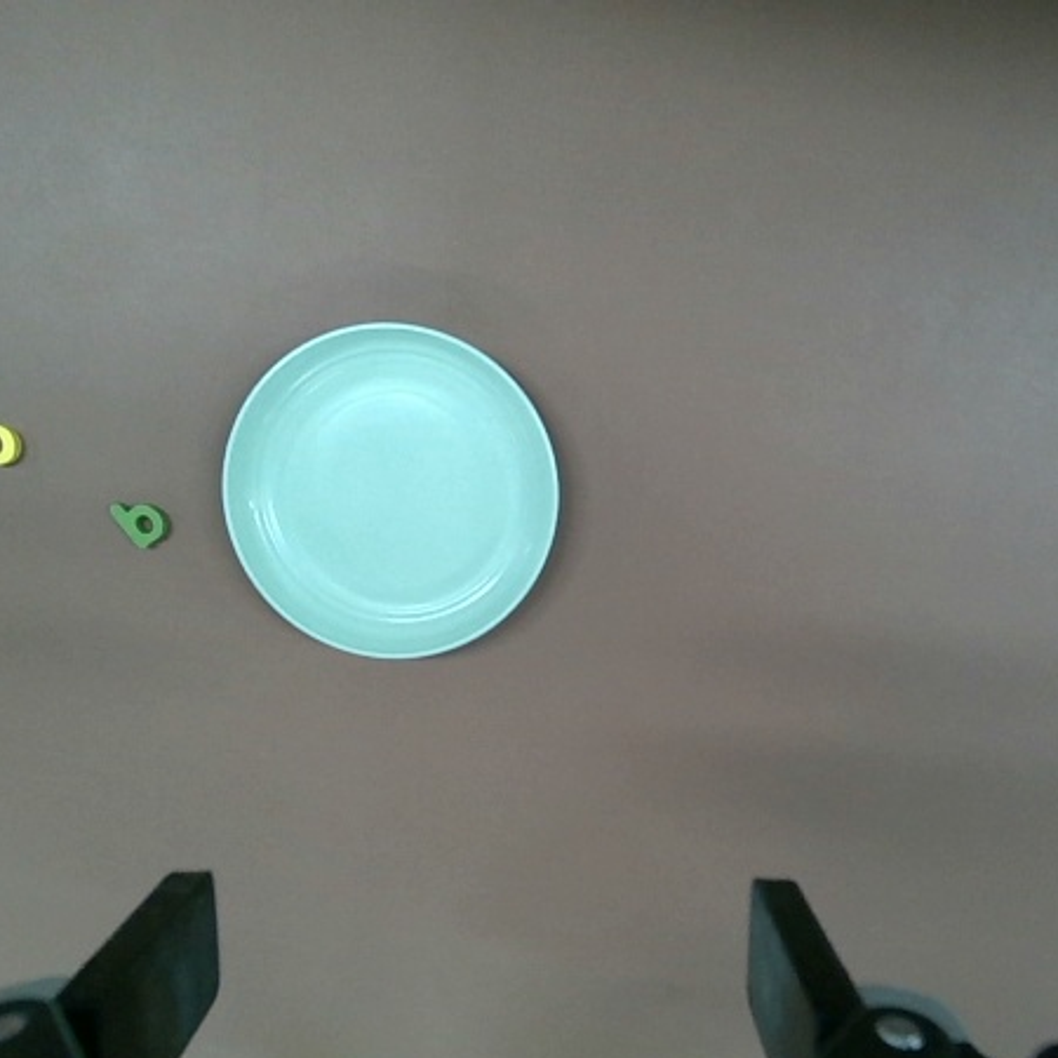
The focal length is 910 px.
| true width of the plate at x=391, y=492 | 19.8 cm |
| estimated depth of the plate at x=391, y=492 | 55.8 cm |
